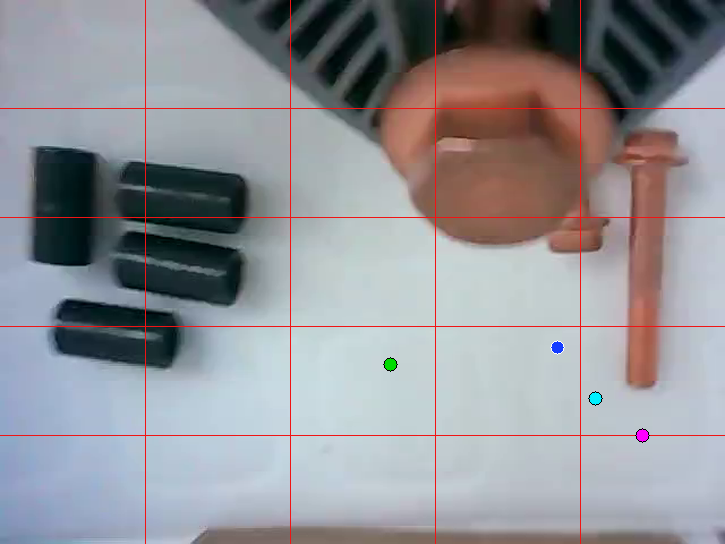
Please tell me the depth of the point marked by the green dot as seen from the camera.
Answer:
228 millimeters
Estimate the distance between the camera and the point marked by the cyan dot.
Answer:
226 millimeters
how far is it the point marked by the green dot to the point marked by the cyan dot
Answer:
91 millimeters
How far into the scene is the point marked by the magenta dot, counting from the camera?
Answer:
226 millimeters
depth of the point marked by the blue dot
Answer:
226 millimeters
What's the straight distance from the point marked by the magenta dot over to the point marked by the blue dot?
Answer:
54 millimeters
